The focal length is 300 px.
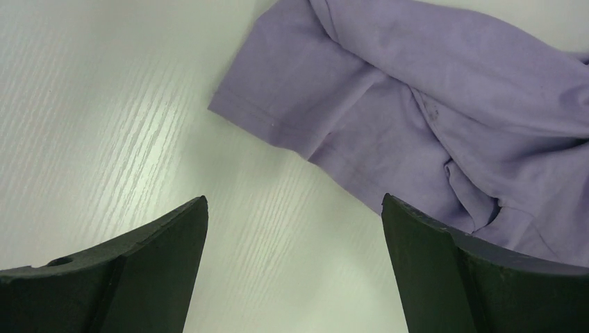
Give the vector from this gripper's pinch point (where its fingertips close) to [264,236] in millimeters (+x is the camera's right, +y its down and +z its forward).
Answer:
(-27, 37, 96)

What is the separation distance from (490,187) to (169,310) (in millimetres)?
273

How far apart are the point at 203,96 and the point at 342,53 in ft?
0.366

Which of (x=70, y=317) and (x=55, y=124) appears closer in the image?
(x=70, y=317)

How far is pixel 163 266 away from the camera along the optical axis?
0.098m

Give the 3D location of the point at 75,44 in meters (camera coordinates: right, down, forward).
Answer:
(-0.142, -0.078, 0.188)

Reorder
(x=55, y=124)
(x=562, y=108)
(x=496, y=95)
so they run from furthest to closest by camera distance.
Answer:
(x=562, y=108) → (x=496, y=95) → (x=55, y=124)

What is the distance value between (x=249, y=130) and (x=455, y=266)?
175 millimetres

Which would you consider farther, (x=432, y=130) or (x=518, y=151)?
(x=518, y=151)

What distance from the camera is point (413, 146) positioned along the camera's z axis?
0.268m

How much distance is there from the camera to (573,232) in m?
0.348

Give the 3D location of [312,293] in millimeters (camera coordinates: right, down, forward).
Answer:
(11, 112, 267)

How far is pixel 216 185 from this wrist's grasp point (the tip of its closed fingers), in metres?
0.100

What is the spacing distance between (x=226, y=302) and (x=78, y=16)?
0.228 metres

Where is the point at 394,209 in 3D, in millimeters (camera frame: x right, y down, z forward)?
(41, 18, 131)

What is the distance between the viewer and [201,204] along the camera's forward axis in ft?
0.456

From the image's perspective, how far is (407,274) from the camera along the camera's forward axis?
0.379ft

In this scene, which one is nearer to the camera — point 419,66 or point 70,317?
point 70,317

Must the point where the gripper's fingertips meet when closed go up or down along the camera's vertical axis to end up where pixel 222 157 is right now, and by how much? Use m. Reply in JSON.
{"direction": "up", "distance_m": 0.026}

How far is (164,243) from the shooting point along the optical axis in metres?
0.099

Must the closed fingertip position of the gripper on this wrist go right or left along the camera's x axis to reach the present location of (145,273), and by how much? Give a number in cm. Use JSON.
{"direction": "left", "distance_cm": 4.3}

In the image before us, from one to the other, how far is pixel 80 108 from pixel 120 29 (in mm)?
58

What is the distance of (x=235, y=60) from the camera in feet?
0.707

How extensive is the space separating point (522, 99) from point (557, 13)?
93 millimetres

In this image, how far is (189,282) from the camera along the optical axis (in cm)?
12.2

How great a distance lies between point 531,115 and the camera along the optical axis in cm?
28.2

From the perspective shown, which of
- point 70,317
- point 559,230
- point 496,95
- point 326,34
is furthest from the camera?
point 559,230
